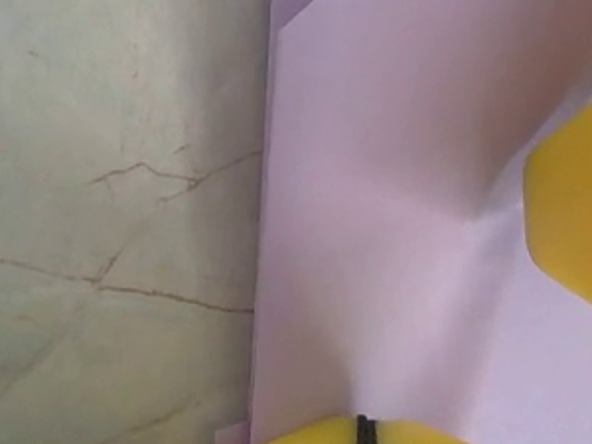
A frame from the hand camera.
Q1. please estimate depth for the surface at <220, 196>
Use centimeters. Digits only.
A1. 8.6

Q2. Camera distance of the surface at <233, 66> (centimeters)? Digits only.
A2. 8.5

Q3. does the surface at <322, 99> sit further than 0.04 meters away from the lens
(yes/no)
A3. yes

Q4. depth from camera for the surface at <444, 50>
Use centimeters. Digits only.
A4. 9.5

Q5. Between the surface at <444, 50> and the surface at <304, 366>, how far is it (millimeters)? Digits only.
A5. 42

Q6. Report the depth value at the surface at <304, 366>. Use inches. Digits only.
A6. 3.6

